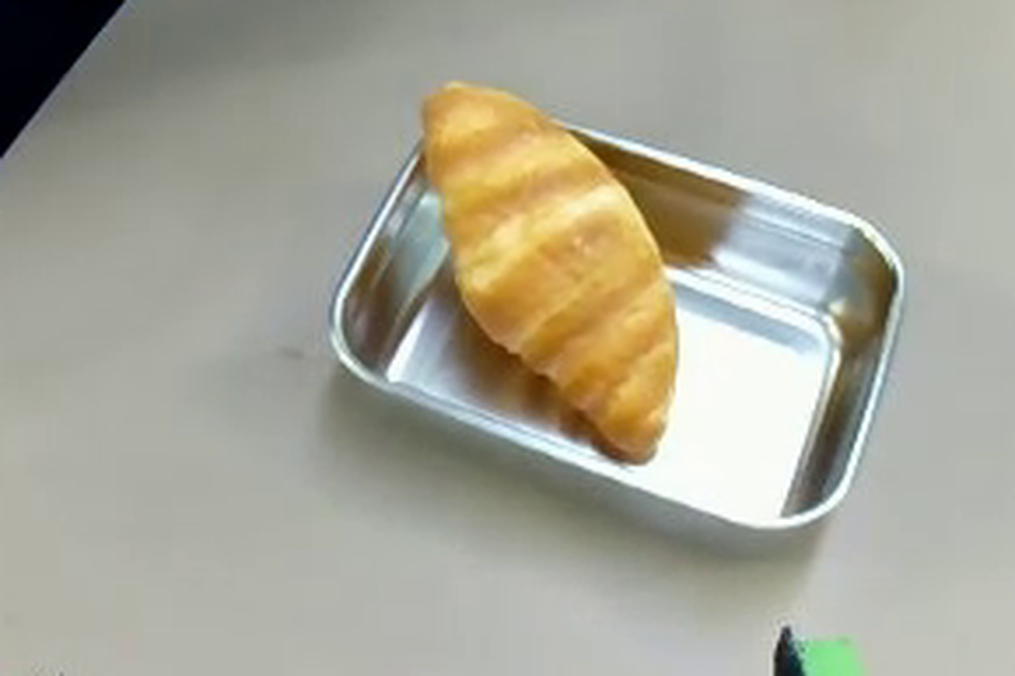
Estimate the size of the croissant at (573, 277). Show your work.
Physical span ≈ 12.6 cm
Edge pixels: (424, 128), (674, 378)
Apparent span = √((674 - 424)² + (378 - 128)²) = 354 px
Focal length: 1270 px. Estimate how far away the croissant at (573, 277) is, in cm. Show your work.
Distance from the camera = focal length × physical span / apparent span = 1270 × 12.6 / 354 = 45.2 cm
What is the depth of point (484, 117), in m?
0.448
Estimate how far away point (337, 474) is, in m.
0.463
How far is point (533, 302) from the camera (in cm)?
42.4
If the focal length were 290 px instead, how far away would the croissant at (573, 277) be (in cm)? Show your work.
Distance from the camera = focal length × physical span / apparent span = 290 × 12.6 / 354 = 10.3 cm
